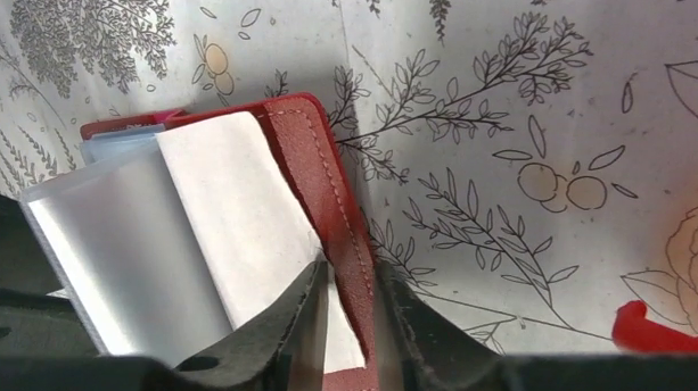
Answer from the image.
Projected onto the approach axis, the distance from the fingertips to the red cover at [292, 116] comes to three centimetres.
For alignment with the red cover at [292, 116], the direction of travel is left.
